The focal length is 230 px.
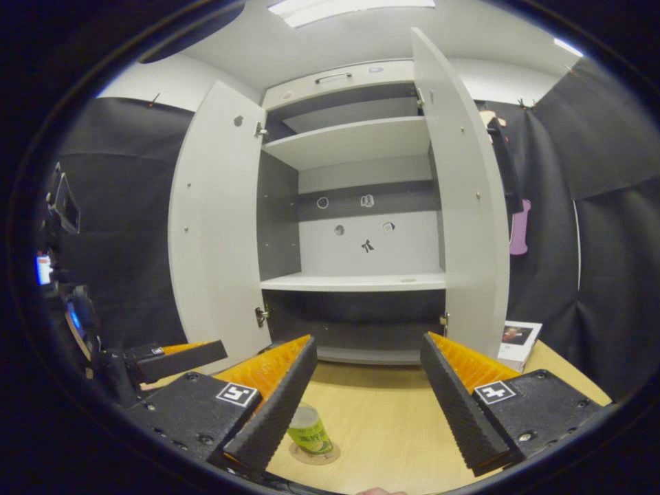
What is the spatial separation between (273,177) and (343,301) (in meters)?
0.560

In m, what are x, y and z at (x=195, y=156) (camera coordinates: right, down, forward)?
(-0.294, -0.216, 0.366)

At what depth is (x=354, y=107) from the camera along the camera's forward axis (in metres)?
0.584

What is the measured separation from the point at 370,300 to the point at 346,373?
31.3 centimetres

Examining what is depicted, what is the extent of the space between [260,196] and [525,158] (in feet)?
3.882

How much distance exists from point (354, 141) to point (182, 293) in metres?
0.619

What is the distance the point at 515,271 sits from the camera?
0.740 meters

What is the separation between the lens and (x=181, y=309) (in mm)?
348

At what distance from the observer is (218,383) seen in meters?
0.073

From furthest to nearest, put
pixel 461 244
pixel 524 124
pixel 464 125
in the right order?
pixel 524 124 → pixel 461 244 → pixel 464 125

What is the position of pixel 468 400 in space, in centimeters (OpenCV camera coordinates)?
(5.4, 7.3, 5.6)

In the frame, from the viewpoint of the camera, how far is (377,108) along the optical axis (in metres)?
0.585

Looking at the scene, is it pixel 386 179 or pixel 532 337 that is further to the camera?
pixel 386 179

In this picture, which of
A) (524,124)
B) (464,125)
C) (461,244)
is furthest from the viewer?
(524,124)

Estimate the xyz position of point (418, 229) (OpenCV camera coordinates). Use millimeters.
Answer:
(288, -70, 676)

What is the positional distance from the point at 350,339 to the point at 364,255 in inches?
12.88

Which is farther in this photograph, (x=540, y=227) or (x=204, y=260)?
(x=540, y=227)

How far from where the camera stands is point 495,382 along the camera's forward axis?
0.057m

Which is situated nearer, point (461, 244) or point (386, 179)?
point (461, 244)

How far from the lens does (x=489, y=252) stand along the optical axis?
0.583 ft

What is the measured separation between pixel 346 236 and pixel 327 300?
0.294 metres

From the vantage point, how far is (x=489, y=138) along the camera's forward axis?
158 mm

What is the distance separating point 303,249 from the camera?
84.5 centimetres
